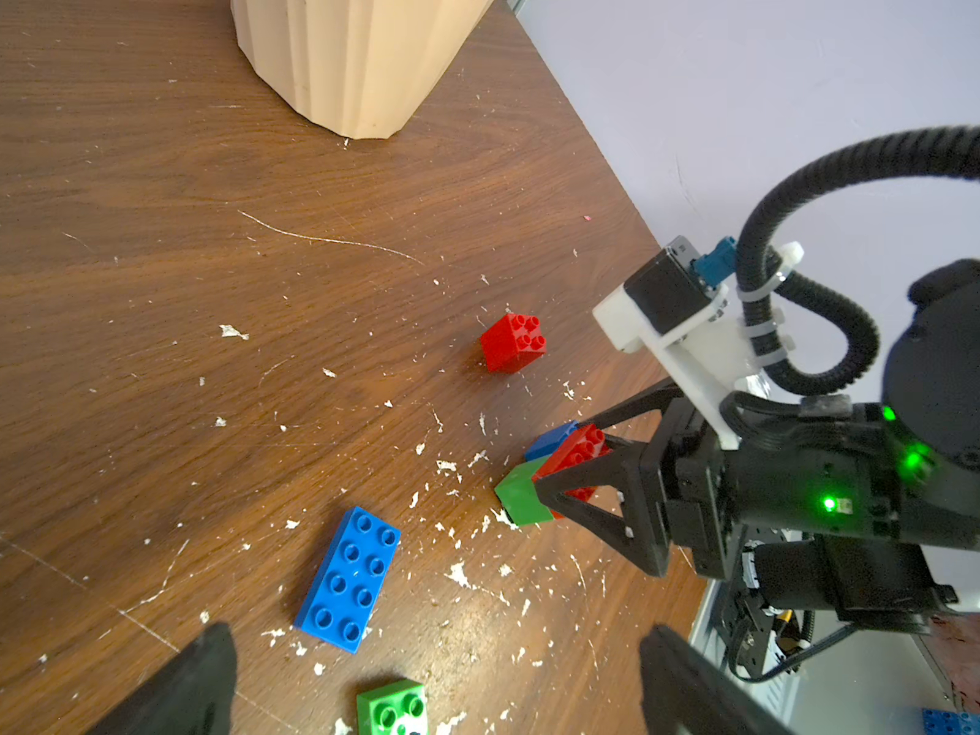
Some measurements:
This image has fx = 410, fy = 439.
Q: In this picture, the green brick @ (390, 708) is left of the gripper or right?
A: Left for the green brick @ (390, 708).
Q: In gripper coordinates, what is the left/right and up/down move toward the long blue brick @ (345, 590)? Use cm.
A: It's 4.6 centimetres left and 9.4 centimetres down in the gripper's frame.
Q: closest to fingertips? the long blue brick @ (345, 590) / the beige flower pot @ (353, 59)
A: That would be the long blue brick.
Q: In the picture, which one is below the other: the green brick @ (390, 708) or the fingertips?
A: In the picture, the green brick @ (390, 708) is below the fingertips.
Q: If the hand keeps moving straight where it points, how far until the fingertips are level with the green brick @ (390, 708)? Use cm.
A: 5.6 centimetres.
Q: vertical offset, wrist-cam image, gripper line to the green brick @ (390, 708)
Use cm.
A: Just 13.8 centimetres down.
